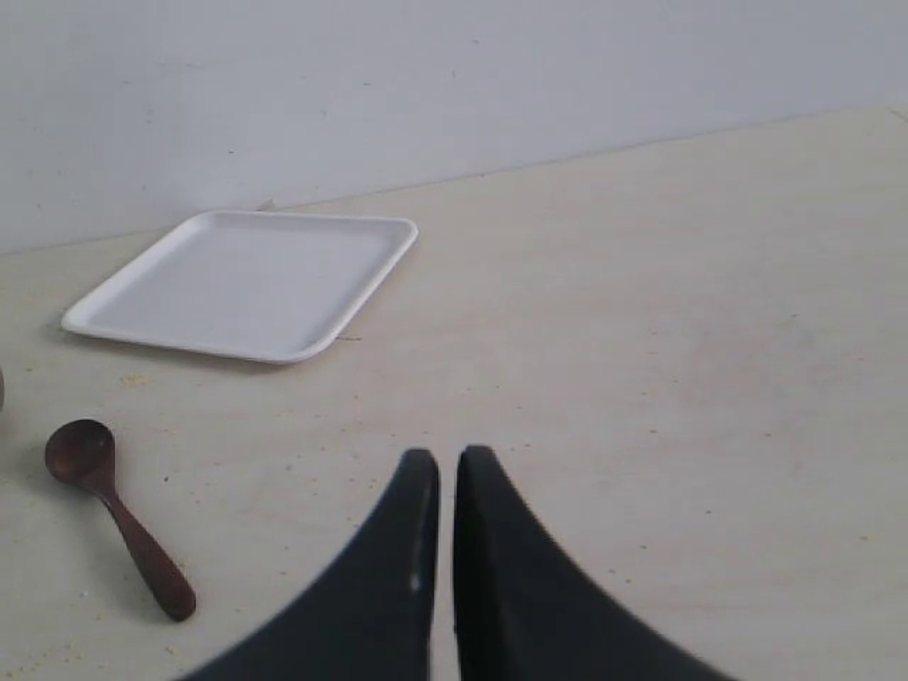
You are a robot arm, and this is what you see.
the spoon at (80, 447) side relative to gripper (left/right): left
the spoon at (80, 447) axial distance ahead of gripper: 280 mm
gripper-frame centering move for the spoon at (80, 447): left 225 mm, down 159 mm
